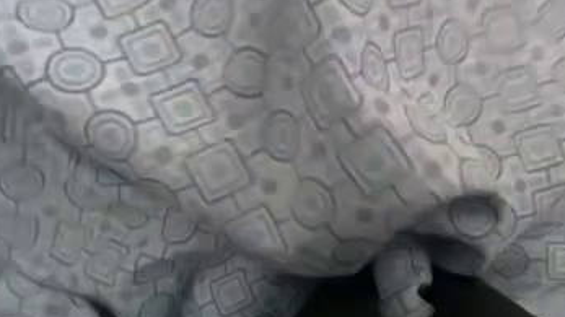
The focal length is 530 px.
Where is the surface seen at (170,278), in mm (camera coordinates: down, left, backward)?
(22, 20, -101)

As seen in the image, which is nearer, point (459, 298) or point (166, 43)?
point (459, 298)

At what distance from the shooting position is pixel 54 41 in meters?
0.097

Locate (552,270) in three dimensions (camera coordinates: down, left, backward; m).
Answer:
(0.024, -0.058, -0.105)

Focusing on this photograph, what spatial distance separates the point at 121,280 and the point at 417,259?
0.054 m

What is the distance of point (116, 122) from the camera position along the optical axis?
0.308ft

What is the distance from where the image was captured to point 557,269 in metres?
0.105

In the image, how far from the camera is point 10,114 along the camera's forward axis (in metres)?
0.103

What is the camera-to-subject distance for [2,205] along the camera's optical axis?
10.5cm

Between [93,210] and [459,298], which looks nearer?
[459,298]

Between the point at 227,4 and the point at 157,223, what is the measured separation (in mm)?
42

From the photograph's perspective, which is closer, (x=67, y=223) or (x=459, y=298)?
(x=459, y=298)

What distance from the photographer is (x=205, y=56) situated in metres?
0.099

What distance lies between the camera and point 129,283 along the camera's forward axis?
10.1 cm

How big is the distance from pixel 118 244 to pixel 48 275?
0.016 metres

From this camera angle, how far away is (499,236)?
86mm

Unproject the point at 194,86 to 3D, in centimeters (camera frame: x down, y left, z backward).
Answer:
(-1.3, 1.5, -9.8)

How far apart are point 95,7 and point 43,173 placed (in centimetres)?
3.2

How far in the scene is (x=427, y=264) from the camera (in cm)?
8.8

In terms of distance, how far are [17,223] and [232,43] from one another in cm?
5.2
